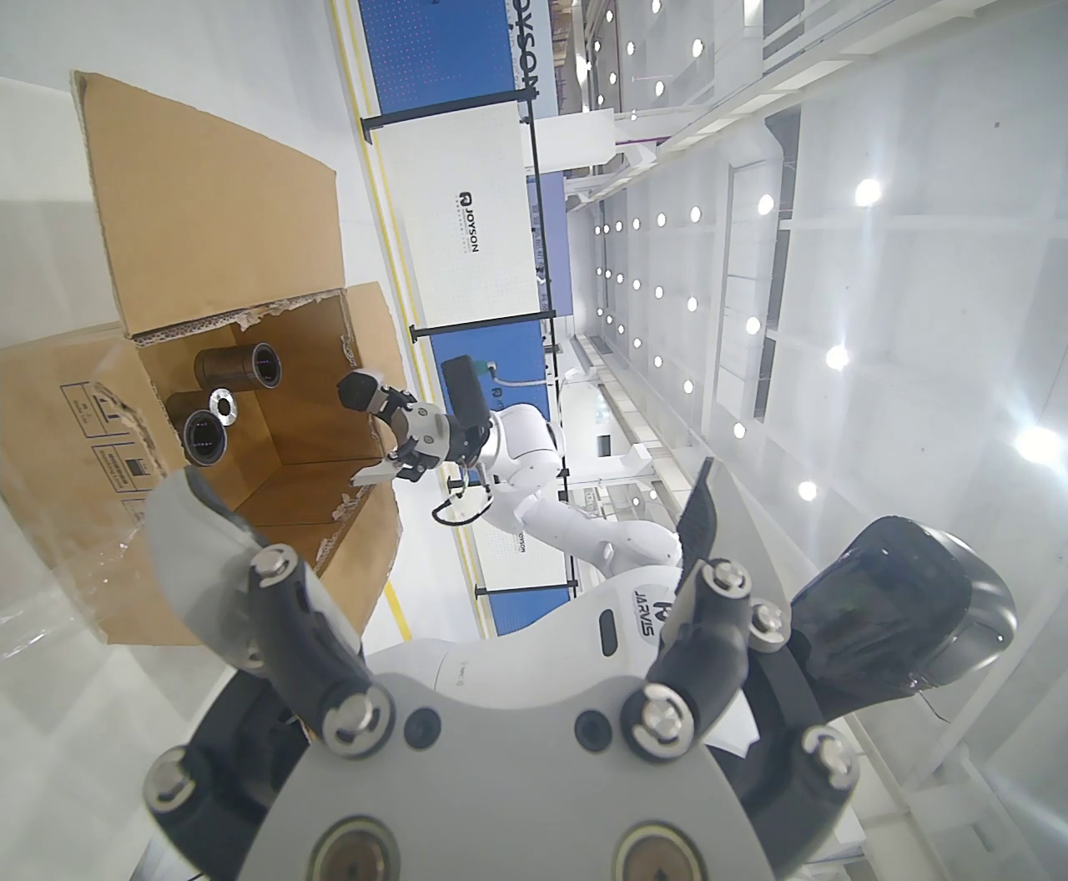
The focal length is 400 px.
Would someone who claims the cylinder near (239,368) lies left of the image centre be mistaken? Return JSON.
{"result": "no"}

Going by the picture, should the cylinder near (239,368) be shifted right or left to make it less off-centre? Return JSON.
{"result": "right"}

